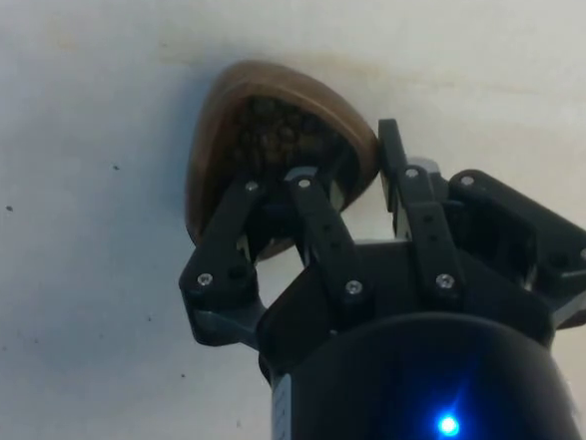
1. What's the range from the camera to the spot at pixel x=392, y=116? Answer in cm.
It's 28.9 cm away.
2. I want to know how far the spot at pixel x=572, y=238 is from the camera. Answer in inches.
It's roughly 6.5 in from the lens.
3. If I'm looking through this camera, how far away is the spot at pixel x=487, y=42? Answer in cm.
27.3 cm from the camera.
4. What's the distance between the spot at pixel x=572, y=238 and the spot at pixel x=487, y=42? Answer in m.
Best guess: 0.137 m.
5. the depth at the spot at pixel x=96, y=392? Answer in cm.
Maybe 37.8 cm.
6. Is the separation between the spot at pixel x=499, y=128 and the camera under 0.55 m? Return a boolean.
true
